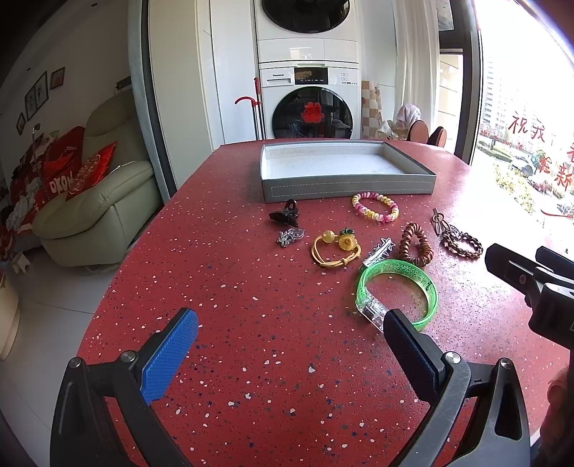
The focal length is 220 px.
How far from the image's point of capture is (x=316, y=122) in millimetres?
1173

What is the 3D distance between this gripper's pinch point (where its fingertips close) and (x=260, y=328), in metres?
0.05

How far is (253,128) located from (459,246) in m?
1.29

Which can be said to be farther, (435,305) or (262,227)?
(262,227)

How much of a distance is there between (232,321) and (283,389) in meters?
0.07

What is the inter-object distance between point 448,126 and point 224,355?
181.7 centimetres

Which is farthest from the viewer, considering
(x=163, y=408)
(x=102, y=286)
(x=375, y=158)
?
(x=102, y=286)

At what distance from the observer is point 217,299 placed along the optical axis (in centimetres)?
18.9

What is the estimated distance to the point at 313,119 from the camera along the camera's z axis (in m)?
1.16

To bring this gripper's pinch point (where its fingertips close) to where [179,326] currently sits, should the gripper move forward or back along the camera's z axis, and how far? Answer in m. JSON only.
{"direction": "back", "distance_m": 0.041}

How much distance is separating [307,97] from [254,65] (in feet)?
1.21

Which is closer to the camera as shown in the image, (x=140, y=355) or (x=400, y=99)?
(x=140, y=355)

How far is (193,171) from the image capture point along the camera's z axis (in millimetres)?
1054

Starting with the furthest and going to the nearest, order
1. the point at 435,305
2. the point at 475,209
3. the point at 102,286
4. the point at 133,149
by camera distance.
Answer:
the point at 133,149
the point at 102,286
the point at 475,209
the point at 435,305

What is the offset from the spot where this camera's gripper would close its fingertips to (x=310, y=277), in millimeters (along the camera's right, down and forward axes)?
(19, -5, 71)

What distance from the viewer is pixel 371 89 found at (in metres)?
1.09

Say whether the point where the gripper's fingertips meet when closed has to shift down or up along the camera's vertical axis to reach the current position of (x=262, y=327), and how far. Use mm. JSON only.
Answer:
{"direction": "down", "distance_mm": 29}

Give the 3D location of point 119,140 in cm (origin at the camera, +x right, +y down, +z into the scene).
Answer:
(-110.7, -68.2, 100.4)

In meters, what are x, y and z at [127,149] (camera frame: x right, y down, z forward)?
(-1.015, -0.599, 1.017)

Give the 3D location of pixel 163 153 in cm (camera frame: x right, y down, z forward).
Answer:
(-67.4, -49.2, 96.7)

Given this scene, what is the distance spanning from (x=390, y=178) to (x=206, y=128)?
957 millimetres

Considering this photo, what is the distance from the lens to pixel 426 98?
86.2 centimetres

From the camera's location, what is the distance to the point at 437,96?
82.4cm

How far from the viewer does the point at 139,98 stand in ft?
2.44

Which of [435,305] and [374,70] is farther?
[374,70]

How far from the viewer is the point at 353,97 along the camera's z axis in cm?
107.3

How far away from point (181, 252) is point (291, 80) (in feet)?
4.01
